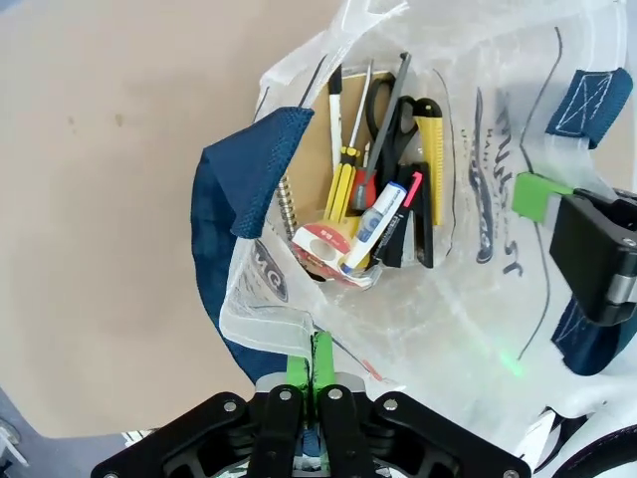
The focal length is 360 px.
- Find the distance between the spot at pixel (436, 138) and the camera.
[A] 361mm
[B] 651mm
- A
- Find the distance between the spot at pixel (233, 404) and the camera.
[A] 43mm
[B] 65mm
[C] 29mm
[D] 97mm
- D
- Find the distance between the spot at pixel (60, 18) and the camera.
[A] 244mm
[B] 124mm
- A
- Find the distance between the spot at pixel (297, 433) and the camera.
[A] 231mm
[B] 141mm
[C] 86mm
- C
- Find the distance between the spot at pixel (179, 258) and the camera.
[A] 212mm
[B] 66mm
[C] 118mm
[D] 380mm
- D
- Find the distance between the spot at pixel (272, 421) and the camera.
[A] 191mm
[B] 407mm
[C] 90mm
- C
